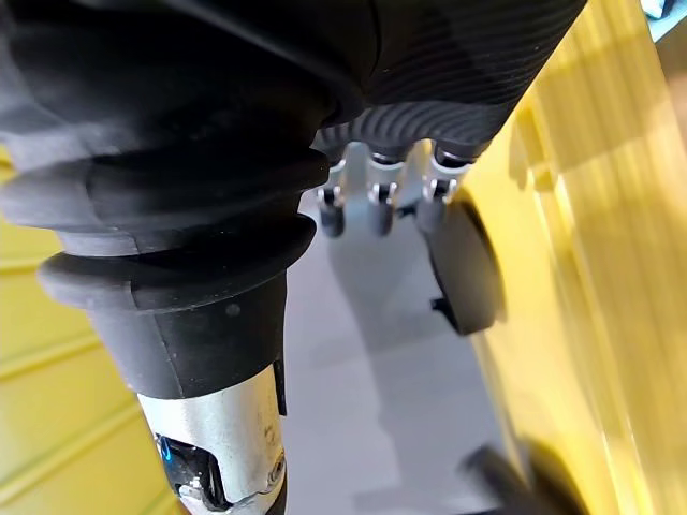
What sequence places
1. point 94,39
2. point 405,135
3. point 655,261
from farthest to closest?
point 655,261 → point 405,135 → point 94,39

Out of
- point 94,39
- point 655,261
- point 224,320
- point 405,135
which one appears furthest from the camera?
point 655,261

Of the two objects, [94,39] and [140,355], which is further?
[140,355]

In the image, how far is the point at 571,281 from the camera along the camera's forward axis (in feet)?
0.53

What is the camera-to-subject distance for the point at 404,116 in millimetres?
91

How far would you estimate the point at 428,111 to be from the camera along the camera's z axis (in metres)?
0.09

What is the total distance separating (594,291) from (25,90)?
0.20 meters

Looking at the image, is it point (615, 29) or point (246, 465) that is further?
point (615, 29)

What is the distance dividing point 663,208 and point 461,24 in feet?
0.51

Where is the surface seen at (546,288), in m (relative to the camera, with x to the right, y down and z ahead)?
(0.116, 0.010, 0.178)

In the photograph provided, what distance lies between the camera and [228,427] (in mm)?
87

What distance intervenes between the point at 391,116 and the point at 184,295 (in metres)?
0.07

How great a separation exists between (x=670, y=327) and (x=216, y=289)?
0.681ft

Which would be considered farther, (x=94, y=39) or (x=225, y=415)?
(x=225, y=415)

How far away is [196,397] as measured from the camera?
0.267 ft

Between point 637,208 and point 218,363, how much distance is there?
188 mm

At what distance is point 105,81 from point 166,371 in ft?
0.20

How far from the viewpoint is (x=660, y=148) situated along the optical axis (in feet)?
0.47

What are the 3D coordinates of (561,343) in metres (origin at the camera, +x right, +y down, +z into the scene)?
(0.127, 0.042, 0.183)

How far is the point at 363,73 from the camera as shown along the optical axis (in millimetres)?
61

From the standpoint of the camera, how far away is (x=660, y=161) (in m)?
0.14

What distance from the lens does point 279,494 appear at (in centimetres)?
10.6

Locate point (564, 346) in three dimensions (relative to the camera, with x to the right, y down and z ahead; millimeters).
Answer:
(128, 43, 182)
